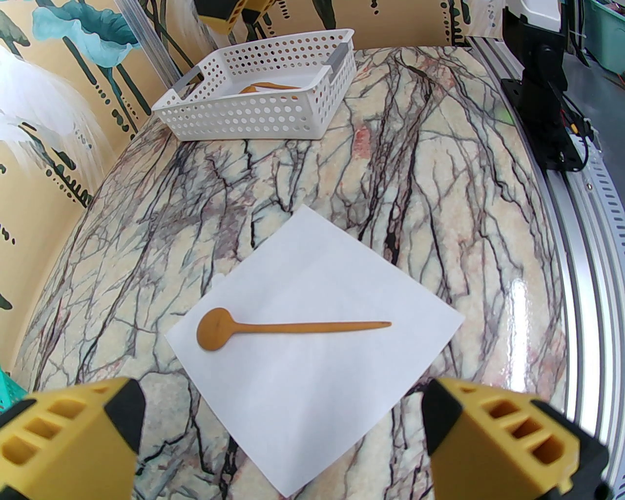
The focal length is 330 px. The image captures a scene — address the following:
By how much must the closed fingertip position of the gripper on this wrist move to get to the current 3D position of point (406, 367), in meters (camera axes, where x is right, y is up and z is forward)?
(0.097, -0.050, 0.127)

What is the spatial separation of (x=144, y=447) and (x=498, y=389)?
298 millimetres

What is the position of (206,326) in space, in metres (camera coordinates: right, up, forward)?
(-0.071, -0.080, 0.289)

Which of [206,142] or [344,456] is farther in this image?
[206,142]

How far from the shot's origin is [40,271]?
462 mm

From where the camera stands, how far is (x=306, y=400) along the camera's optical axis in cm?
22.9

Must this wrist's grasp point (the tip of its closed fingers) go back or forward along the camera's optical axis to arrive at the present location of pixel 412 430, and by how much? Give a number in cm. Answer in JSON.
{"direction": "forward", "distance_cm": 9.7}

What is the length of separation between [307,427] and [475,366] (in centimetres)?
13.5

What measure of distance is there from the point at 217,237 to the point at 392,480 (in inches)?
11.80

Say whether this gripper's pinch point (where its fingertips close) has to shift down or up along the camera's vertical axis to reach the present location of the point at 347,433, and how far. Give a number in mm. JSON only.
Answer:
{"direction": "down", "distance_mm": 96}

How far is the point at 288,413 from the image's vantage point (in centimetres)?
22.7

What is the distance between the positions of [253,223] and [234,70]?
0.394m

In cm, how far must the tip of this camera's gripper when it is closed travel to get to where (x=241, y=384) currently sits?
18.1

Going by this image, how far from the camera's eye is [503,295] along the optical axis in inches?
8.60

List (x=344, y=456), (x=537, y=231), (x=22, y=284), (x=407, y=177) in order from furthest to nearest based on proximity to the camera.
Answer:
(x=22, y=284), (x=407, y=177), (x=537, y=231), (x=344, y=456)

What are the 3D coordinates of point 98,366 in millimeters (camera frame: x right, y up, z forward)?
(-214, -147, 309)

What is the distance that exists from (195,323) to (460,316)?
241mm

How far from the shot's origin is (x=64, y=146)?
19.72 inches

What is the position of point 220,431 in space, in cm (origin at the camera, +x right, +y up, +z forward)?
(-5.2, -15.9, 23.3)

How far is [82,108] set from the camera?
52.9 cm

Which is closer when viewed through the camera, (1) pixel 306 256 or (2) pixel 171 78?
(1) pixel 306 256

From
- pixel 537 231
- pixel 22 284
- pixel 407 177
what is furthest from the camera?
pixel 22 284

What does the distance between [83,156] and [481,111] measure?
697 millimetres

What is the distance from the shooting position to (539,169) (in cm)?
26.7

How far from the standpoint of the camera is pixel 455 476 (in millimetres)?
62

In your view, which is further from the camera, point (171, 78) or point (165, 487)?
point (171, 78)

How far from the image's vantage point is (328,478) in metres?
0.186
